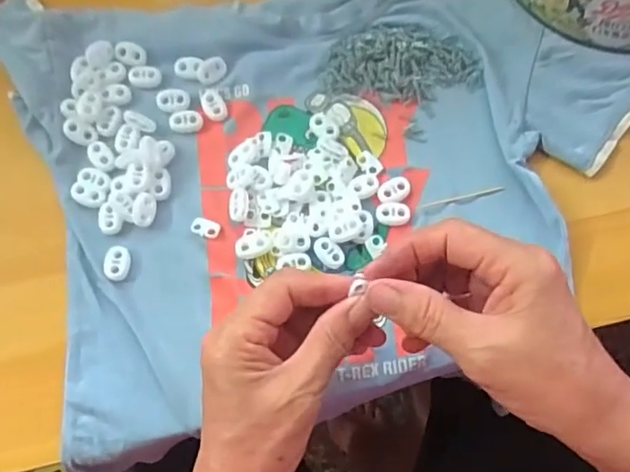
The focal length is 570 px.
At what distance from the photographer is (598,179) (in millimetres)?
396

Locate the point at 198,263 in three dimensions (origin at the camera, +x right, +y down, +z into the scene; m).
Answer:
(-0.078, 0.020, 0.385)

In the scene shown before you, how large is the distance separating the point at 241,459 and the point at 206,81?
26.9 centimetres

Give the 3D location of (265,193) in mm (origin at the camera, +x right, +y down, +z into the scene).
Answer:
(-33, -26, 387)

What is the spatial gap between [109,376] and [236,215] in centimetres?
13.1

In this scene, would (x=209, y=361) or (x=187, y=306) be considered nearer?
(x=209, y=361)

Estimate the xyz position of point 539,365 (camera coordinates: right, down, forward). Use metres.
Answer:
(0.097, 0.057, 0.240)

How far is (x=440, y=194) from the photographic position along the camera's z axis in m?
0.39

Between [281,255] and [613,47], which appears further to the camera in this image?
[613,47]

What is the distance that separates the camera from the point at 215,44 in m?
0.43

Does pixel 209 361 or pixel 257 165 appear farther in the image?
pixel 257 165

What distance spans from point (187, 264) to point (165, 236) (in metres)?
0.02

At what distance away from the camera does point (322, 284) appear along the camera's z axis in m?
0.28

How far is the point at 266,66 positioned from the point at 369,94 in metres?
0.08

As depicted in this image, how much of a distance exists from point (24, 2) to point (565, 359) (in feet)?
1.43

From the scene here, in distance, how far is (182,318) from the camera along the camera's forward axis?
0.37 metres

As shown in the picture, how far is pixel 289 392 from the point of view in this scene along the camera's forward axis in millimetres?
265

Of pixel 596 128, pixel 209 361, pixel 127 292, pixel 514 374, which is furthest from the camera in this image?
pixel 596 128

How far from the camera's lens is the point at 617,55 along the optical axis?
1.406 feet

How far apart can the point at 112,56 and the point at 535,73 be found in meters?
0.30

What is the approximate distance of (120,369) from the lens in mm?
354

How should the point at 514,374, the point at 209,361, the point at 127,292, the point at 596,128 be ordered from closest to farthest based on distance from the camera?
the point at 514,374, the point at 209,361, the point at 127,292, the point at 596,128

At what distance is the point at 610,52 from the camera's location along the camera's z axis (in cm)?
42.9
